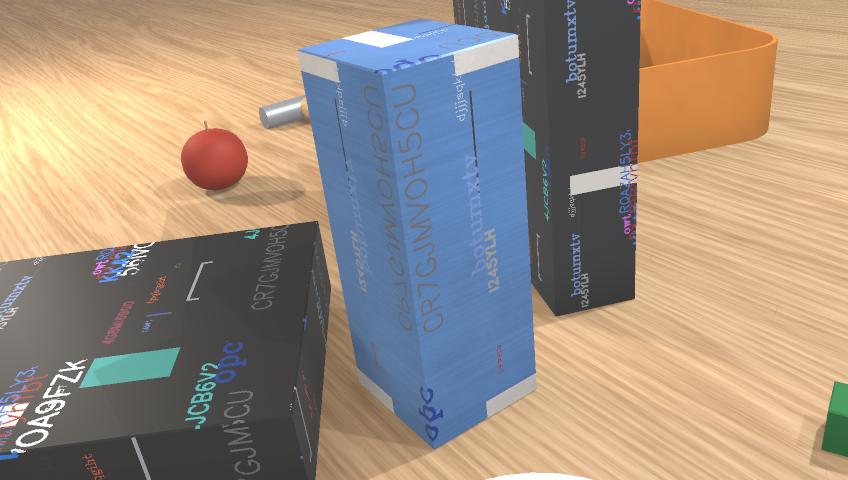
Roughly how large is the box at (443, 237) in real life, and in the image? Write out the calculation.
Physical span: about 20.7 cm
Opposite edges: (403, 23), (478, 422)
Span in the image = sqrt((478 - 403)^2 + (422 - 23)^2) = 406 px
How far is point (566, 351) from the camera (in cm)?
44.2
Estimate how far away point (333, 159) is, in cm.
35.7
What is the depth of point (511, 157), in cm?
34.6
